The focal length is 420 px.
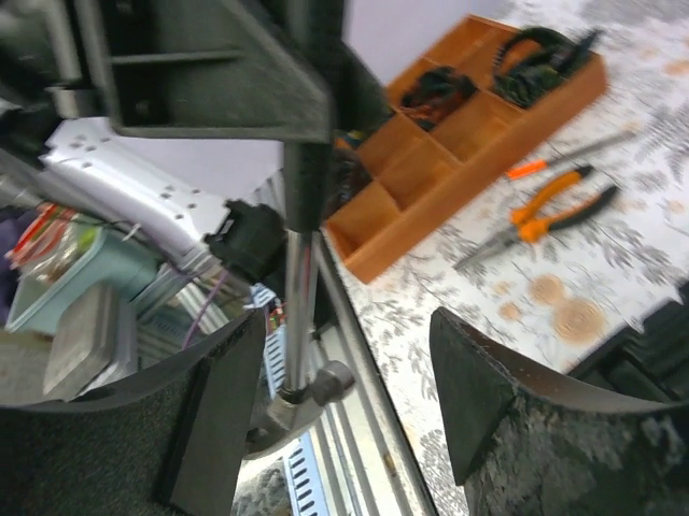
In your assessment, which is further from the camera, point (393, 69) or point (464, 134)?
point (393, 69)

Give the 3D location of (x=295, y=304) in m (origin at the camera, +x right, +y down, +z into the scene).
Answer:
(-0.020, 0.016, 0.159)

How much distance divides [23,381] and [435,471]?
2221 millimetres

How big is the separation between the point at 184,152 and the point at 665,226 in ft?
2.273

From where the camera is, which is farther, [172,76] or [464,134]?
[464,134]

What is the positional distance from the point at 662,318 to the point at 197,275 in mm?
762

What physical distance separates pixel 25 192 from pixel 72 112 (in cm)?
72.0

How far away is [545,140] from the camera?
464 millimetres

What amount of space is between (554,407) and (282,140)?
9.4 centimetres

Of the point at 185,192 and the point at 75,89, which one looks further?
the point at 185,192

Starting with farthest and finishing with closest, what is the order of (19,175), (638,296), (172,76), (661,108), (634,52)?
(19,175), (634,52), (661,108), (638,296), (172,76)

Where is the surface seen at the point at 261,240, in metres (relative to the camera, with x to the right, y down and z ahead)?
(-0.099, -0.026, 0.481)

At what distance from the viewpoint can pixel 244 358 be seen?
118 mm

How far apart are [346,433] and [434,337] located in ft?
1.062

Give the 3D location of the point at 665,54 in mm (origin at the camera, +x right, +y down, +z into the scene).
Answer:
(331, -218, 435)

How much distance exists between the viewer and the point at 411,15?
0.677m

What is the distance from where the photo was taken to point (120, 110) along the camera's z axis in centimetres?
13.6

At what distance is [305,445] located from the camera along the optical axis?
44.5 cm

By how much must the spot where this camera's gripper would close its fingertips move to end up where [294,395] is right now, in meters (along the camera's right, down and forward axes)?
(-0.023, 0.039, 0.033)

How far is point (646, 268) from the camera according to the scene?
340 millimetres

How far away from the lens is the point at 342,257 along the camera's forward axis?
495 millimetres

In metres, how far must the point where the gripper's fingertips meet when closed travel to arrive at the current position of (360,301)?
0.358

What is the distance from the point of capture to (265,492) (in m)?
0.444

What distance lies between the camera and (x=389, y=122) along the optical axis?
58.0cm

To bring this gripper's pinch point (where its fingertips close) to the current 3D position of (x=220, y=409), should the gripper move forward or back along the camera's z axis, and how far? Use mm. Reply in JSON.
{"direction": "back", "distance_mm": 53}

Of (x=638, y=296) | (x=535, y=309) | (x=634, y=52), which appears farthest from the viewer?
(x=634, y=52)

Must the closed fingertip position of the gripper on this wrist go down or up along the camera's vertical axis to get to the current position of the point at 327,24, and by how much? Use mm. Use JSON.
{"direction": "up", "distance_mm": 83}
